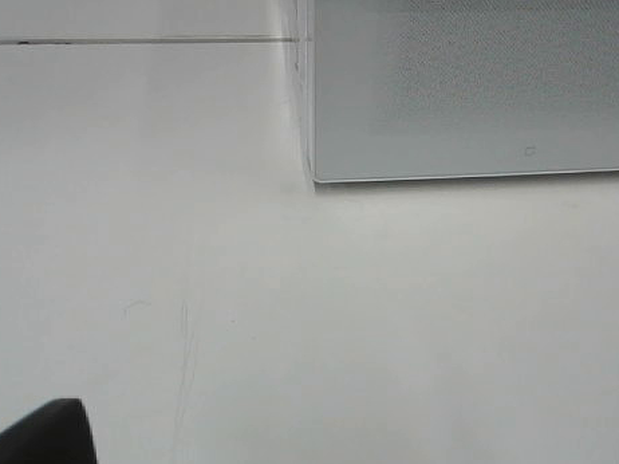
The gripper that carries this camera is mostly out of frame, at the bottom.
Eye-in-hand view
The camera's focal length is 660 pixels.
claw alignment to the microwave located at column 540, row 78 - 5.3 inches to the right and 1.2 inches up.
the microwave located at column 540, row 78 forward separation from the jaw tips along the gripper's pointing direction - 15.4 inches.
